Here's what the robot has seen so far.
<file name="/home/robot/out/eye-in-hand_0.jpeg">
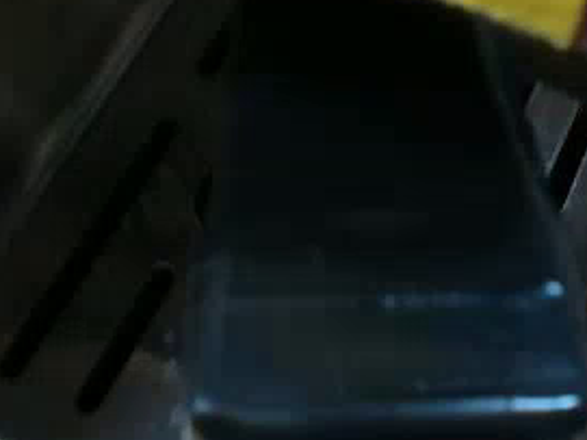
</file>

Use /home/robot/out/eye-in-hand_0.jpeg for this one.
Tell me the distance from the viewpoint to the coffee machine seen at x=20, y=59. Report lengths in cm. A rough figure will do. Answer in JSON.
{"estimate_cm": 24}
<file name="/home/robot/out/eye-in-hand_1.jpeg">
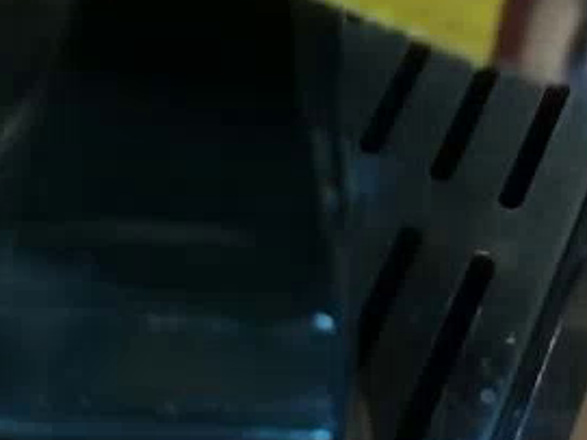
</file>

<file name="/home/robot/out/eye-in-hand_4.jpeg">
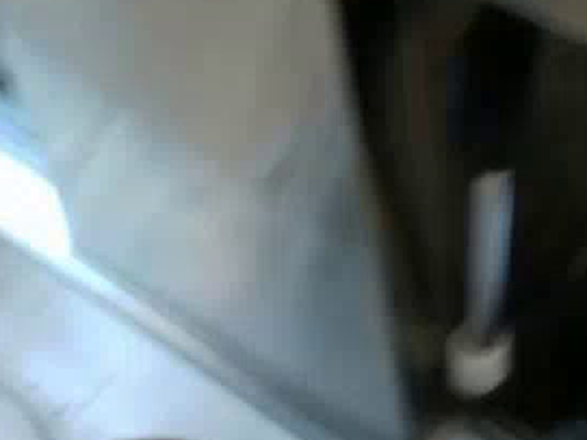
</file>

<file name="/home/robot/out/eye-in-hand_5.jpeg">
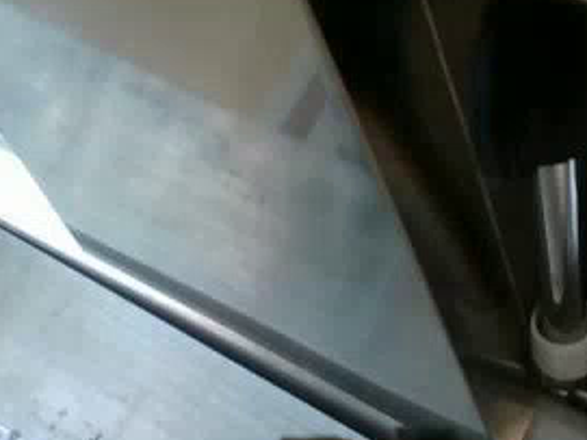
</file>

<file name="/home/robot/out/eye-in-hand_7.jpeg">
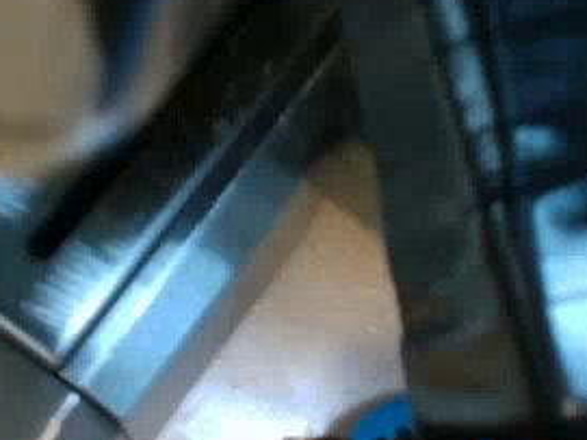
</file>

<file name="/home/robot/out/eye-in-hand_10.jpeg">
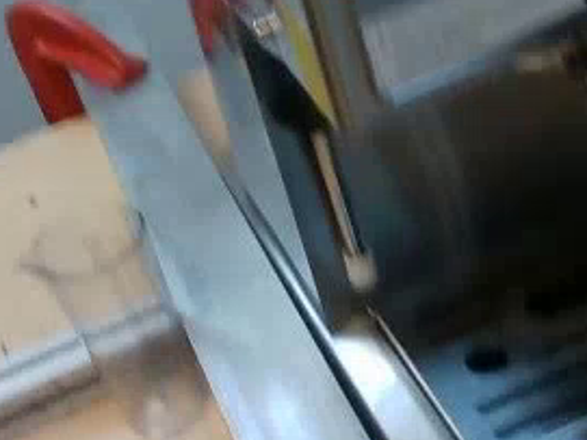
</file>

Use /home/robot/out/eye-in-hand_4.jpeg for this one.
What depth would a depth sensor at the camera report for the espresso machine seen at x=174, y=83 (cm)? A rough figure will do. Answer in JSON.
{"estimate_cm": 26}
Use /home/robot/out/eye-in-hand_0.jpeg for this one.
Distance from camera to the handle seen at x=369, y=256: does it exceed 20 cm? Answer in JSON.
{"estimate": false}
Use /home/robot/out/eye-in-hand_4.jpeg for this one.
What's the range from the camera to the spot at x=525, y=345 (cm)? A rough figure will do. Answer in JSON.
{"estimate_cm": 33}
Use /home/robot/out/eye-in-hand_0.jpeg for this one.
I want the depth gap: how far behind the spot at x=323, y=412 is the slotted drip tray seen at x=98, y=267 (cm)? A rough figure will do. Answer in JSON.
{"estimate_cm": 18}
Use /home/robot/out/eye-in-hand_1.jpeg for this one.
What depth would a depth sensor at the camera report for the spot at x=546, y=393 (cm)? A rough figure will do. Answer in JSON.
{"estimate_cm": 25}
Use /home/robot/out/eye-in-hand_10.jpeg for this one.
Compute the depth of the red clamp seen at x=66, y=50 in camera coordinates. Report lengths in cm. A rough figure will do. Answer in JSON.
{"estimate_cm": 82}
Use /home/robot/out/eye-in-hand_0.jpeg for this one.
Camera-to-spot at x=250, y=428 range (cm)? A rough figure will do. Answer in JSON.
{"estimate_cm": 8}
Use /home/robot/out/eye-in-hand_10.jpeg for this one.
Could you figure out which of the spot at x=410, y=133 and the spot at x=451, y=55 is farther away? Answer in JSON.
{"estimate": "spot at x=410, y=133"}
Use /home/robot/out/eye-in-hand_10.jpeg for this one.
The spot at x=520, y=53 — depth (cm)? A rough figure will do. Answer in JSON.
{"estimate_cm": 40}
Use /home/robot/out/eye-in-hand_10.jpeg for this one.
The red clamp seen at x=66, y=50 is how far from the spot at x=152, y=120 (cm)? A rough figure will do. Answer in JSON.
{"estimate_cm": 10}
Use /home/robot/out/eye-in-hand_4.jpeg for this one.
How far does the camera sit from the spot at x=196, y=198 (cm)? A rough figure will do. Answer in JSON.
{"estimate_cm": 29}
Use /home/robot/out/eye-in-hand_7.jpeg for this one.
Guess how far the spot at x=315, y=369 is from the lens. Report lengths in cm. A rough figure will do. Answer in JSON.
{"estimate_cm": 28}
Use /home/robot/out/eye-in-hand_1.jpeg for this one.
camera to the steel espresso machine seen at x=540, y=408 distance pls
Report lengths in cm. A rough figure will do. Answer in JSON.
{"estimate_cm": 24}
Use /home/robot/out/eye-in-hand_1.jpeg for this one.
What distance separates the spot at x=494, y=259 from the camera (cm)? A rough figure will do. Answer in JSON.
{"estimate_cm": 26}
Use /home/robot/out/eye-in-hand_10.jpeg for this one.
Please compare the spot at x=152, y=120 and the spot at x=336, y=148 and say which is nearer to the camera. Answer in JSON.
{"estimate": "spot at x=336, y=148"}
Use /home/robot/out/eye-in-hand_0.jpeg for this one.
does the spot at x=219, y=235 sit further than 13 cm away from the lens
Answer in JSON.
{"estimate": false}
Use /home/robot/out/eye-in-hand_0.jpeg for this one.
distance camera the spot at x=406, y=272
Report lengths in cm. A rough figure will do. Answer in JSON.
{"estimate_cm": 8}
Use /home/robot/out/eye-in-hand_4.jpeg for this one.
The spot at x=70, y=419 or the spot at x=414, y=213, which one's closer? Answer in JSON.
{"estimate": "spot at x=414, y=213"}
